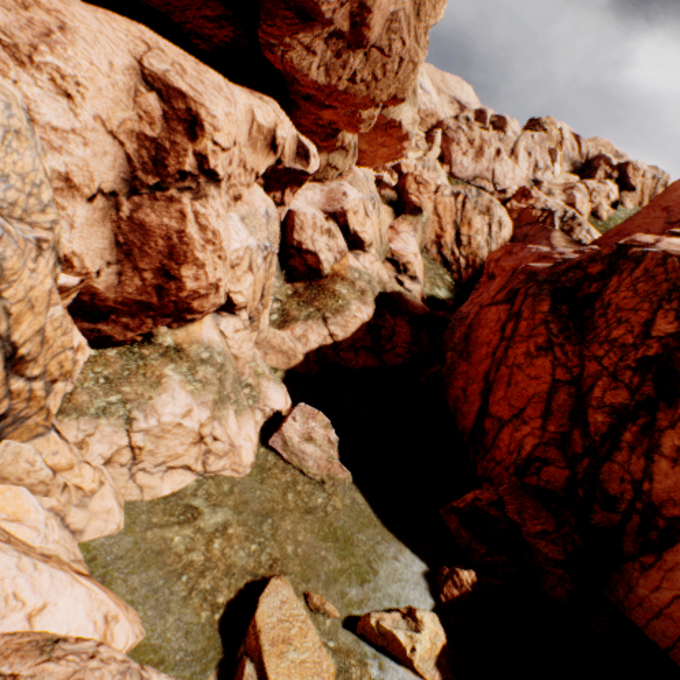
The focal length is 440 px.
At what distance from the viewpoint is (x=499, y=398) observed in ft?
61.6

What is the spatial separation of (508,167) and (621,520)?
51.3 meters

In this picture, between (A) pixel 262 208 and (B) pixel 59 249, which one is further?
(A) pixel 262 208

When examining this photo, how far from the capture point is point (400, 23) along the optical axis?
18.4 meters

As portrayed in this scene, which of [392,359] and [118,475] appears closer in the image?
[118,475]

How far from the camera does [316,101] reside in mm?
21061

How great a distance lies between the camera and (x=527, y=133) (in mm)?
60268

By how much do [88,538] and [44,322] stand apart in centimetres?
571

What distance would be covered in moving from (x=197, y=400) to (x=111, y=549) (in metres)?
4.74

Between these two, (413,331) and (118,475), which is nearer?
(118,475)

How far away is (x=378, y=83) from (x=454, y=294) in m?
20.6

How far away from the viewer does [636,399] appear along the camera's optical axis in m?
14.3

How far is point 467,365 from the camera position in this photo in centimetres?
2265

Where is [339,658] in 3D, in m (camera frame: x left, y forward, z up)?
(0.01, 10.39, -8.02)

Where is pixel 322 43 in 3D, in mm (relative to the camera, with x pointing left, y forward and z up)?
(554, 16996, 10803)

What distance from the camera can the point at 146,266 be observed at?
12303 mm

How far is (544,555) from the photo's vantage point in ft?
46.0

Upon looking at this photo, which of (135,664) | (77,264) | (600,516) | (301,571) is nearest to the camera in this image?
(135,664)

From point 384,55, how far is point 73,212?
1480cm

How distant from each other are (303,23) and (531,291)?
13258 millimetres

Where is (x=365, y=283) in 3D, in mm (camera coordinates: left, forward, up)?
(-1598, 26590, 3308)

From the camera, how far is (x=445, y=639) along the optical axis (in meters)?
11.3

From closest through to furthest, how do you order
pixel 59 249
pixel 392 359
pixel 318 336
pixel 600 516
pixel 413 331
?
pixel 59 249, pixel 600 516, pixel 318 336, pixel 392 359, pixel 413 331
